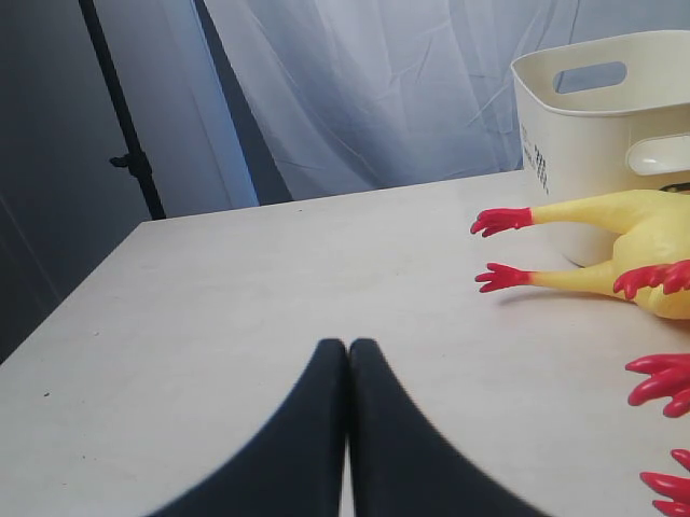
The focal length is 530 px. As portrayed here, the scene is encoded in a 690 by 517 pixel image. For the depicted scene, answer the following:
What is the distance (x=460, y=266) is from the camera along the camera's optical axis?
1.654ft

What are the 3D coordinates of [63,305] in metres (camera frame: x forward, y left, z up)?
(0.595, 0.311, -0.079)

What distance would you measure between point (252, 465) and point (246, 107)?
3.095ft

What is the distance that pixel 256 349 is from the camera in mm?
457

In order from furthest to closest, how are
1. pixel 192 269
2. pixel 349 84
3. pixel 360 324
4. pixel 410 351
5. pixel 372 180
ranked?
pixel 372 180, pixel 349 84, pixel 192 269, pixel 360 324, pixel 410 351

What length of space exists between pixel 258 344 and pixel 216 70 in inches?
25.54

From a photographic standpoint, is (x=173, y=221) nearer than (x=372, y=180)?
Yes

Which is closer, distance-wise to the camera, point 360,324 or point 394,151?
point 360,324

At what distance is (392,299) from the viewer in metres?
0.48

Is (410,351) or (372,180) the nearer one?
(410,351)

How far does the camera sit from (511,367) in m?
0.38

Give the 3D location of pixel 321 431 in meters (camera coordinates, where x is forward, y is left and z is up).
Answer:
(0.078, 0.003, -0.029)

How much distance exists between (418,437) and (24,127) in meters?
1.31

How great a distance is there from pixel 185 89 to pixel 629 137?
85.6cm

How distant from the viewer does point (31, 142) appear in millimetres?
1167

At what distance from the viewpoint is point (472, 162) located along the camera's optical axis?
0.83 meters

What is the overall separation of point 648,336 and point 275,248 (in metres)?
0.38

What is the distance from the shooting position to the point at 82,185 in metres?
1.20

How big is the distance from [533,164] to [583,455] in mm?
270

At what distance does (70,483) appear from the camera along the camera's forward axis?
36.8cm

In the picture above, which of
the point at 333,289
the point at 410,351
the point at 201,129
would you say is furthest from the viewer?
the point at 201,129

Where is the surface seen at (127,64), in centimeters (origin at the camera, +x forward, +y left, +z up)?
(104.1, 41.9, 33.2)

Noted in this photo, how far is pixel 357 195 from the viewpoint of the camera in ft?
2.31
